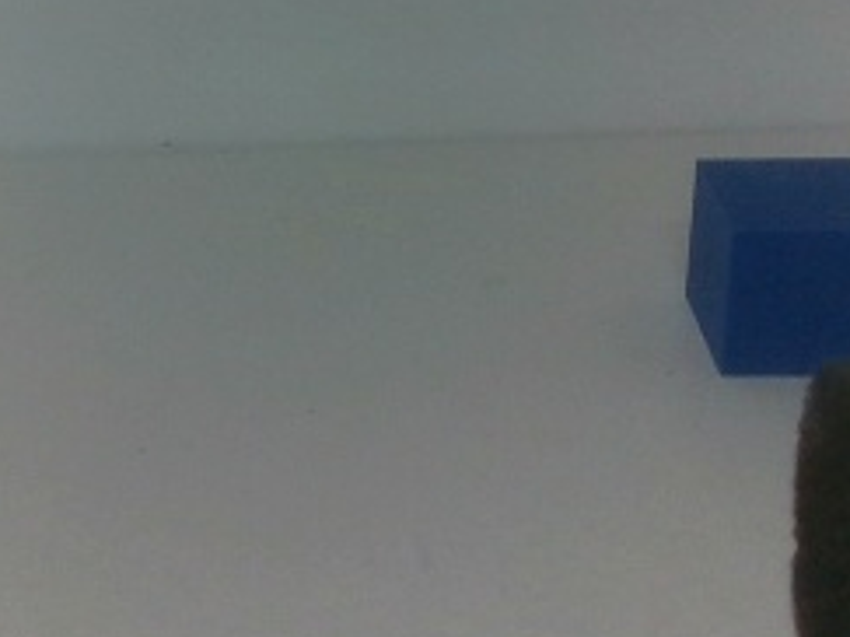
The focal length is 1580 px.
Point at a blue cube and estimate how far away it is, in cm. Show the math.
Location: (788, 260)
Edges: (795, 159), (795, 376)
Span in the image = 376 - 159 = 217 px
Physical span ≈ 6.7 cm
Depth = focal length · physical span / span in the image = 1580 · 6.7 / 217 = 48.8 cm
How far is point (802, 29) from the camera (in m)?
0.635
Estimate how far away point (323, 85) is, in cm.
64.3
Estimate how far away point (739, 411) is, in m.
0.471
